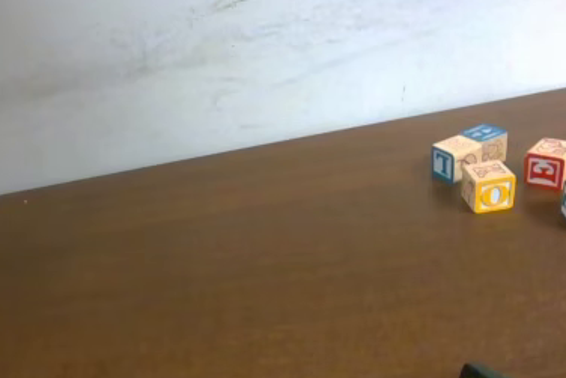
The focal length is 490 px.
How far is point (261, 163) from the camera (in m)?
0.57
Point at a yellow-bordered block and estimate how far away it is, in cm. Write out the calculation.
Location: (489, 184)
Edge pixels: (489, 161), (489, 211)
Size in pixels = 211 − 161 = 50 px
Actual size ≈ 4.0 cm
Distance from the camera = focal length × actual size ÷ size in pixels = 490 × 4.0 ÷ 50 = 39.2 cm
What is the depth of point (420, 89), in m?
0.58
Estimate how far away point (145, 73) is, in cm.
58.9
